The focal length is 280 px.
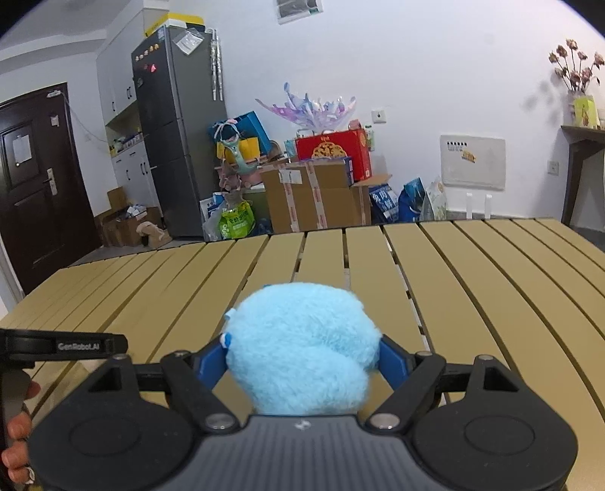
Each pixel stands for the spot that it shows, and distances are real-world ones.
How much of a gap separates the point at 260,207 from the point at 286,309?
195.7cm

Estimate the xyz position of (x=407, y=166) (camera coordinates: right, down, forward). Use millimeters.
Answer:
(682, -702, 1679)

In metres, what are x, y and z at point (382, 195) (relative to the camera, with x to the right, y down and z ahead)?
(0.510, -0.500, 1.729)

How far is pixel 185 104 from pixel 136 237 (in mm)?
1429

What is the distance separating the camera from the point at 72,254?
2.45 meters

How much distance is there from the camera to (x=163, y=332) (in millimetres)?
260

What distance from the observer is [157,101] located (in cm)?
165.4

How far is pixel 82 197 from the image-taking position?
8.077 feet

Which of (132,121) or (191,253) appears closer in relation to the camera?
(191,253)

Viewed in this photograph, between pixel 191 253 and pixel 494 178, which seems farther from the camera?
pixel 494 178

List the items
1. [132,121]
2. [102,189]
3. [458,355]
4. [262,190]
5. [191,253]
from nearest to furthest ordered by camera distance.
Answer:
[458,355] → [191,253] → [262,190] → [132,121] → [102,189]

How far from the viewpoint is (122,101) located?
215.3 cm

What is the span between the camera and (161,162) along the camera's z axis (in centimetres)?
195.2

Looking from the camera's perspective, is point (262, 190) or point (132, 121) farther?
point (132, 121)

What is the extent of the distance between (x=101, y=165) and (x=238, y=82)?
2.10 meters

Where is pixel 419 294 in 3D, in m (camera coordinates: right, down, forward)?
(0.110, 0.021, 0.253)

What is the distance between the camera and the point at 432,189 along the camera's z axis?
4.826 feet

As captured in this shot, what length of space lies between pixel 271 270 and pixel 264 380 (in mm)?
247

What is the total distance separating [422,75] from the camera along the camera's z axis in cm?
132.8

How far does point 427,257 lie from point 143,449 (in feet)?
1.09

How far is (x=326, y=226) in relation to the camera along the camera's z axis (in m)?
1.49

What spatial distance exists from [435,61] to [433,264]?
1751 millimetres

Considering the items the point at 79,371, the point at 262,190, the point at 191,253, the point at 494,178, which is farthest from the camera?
the point at 262,190
